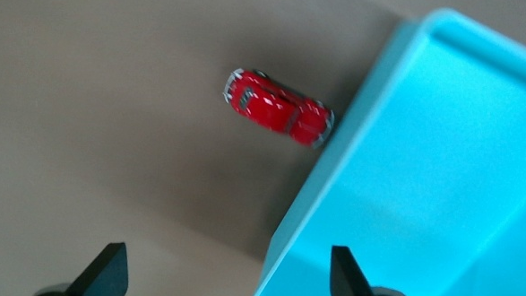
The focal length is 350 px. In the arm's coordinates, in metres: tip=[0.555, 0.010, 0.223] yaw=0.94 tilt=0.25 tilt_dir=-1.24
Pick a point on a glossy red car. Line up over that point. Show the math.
Glossy red car: at (277, 108)
Where the gripper would land: (270, 126)
Offset right in the image ≈ 0.007 m
Offset up in the image ≈ 0.020 m
Image right, in the arm's axes = (cos(yaw), sin(yaw)) = (cos(0.94), sin(0.94)) = (0.590, 0.808)
Image up, in the arm's axes = (-sin(yaw), cos(yaw)) = (-0.808, 0.590)
Move = offset right · image right + offset up · image up = 0.007 · (0.590, 0.808) + 0.020 · (-0.808, 0.590) = (-0.012, 0.017) m
Target = tip + move = (0.555, 0.010) + (-0.012, 0.017) = (0.543, 0.027) m
Distance to move = √((-0.012)² + 0.017²) = 0.021 m
Lined up before the move (within 0.02 m)? 0.021 ≥ 0.02, so no
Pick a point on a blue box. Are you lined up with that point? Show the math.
Blue box: at (423, 184)
Where the gripper would land: (270, 126)
Offset right in the image ≈ 0.168 m
Offset up in the image ≈ -0.074 m
Image right, in the arm's axes = (cos(yaw), sin(yaw)) = (cos(0.94), sin(0.94)) = (0.590, 0.808)
Image up, in the arm's axes = (-sin(yaw), cos(yaw)) = (-0.808, 0.590)
Move = offset right · image right + offset up · image up = 0.168 · (0.590, 0.808) + (-0.074) · (-0.808, 0.590) = (0.159, 0.092) m
Target = tip + move = (0.555, 0.010) + (0.159, 0.092) = (0.714, 0.102) m
Distance to move = √(0.159² + 0.092²) = 0.184 m
Lined up (within 0.02 m)? 0.184 ≥ 0.02, so no
